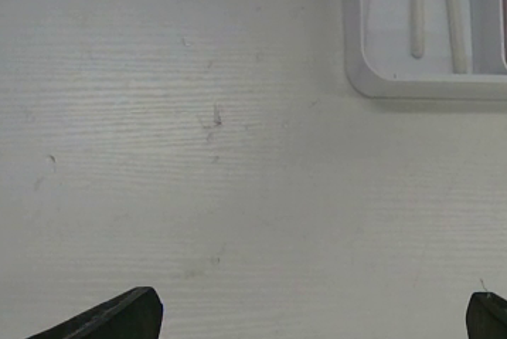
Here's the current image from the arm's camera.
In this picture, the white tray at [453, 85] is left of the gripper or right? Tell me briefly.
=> Should be right.
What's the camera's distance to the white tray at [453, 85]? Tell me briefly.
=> Maybe 326 millimeters.
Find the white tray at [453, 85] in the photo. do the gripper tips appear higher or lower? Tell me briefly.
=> The gripper tips are lower in the photo.
